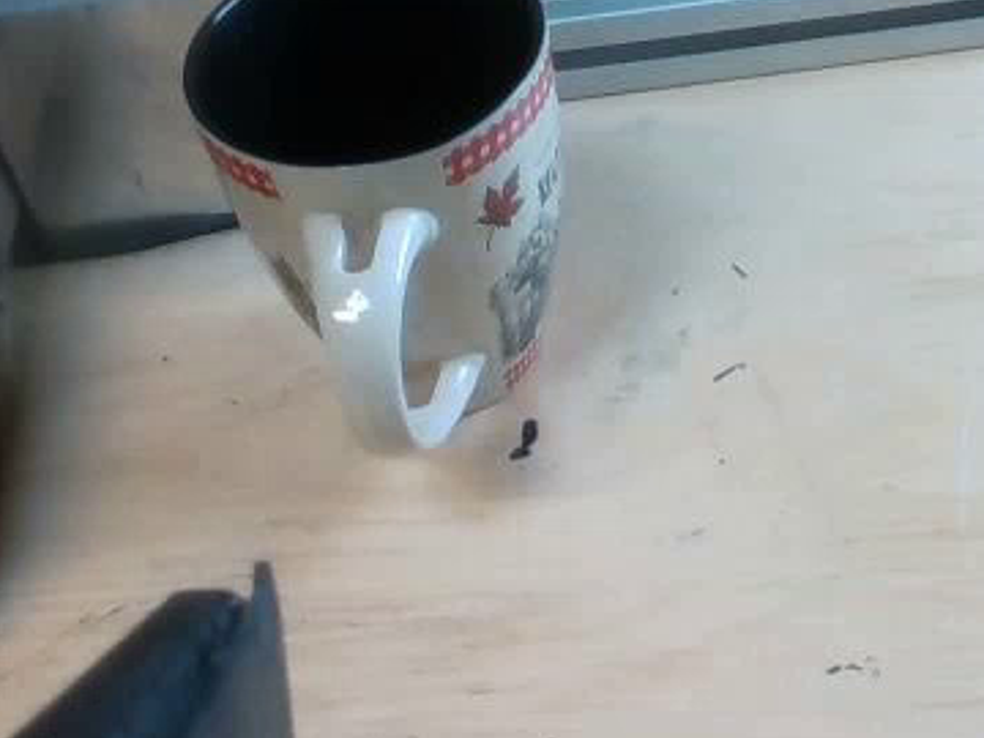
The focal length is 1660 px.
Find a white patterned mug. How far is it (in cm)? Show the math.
Location: (386, 168)
Opposite edges: (228, 198), (561, 198)
Size in pixels = 561 - 228 = 333 px
True size ≈ 7.6 cm
Distance = focal length × true size / size in pixels = 1660 × 7.6 / 333 = 37.9 cm
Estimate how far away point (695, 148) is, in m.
0.499
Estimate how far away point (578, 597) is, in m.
0.393
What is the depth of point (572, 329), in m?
0.453
